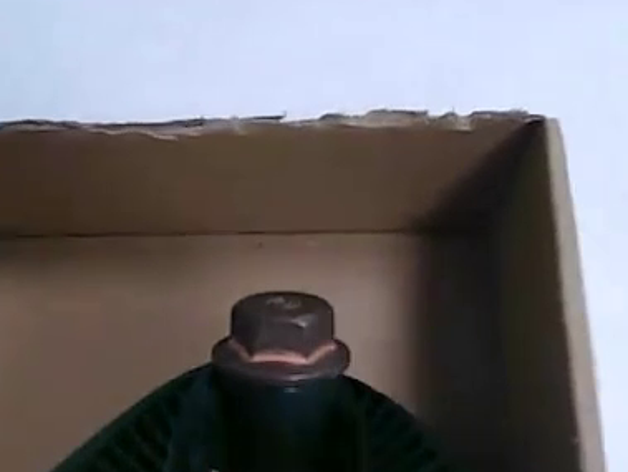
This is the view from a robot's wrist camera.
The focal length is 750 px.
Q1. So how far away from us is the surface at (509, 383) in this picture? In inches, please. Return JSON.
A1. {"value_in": 7.3}

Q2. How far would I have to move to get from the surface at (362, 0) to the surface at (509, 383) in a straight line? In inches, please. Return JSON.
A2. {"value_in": 5.1}

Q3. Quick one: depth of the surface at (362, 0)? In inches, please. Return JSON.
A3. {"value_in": 9.6}

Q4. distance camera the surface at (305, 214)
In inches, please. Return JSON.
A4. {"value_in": 8.0}

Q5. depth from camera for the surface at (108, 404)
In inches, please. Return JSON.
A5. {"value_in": 7.7}

